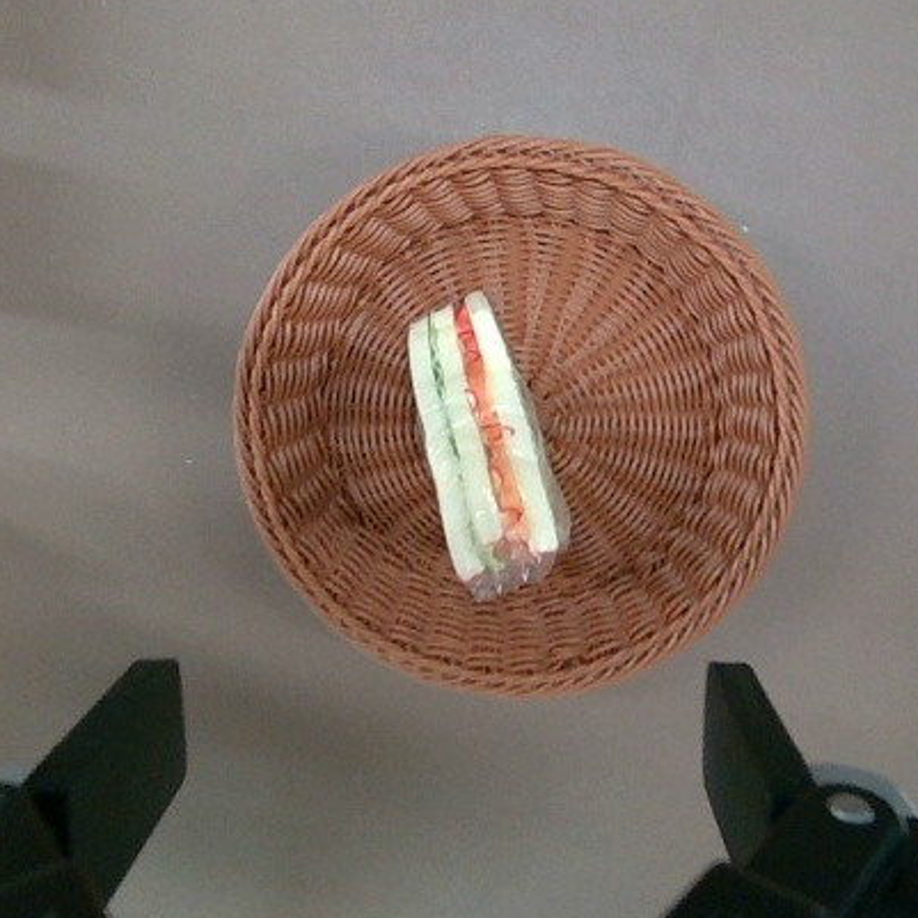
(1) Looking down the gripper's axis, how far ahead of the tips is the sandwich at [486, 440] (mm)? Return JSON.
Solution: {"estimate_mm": 254}
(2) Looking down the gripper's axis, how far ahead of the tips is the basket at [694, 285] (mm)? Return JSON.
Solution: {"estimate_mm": 319}
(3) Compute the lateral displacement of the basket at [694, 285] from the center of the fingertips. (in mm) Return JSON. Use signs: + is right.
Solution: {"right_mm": 108}
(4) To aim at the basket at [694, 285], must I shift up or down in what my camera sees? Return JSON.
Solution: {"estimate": "up"}
